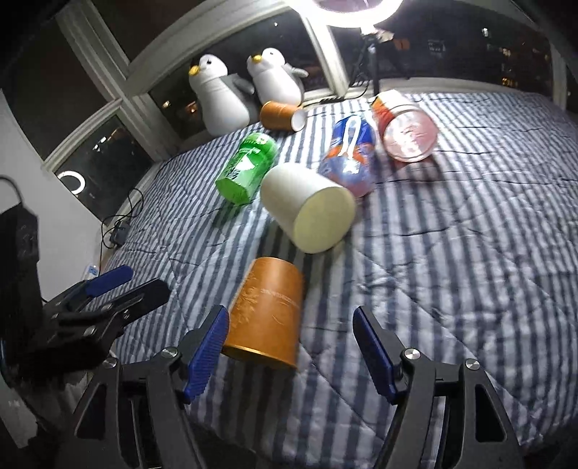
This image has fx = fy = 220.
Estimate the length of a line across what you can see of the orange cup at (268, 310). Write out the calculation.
Physical span ≈ 5.5 cm
Edge pixels: (232, 303), (300, 317)
Span in pixels = √((300 − 232)² + (317 − 303)²) = 69 px
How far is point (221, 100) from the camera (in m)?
0.499
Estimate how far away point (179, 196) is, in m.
0.467
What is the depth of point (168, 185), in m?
0.542
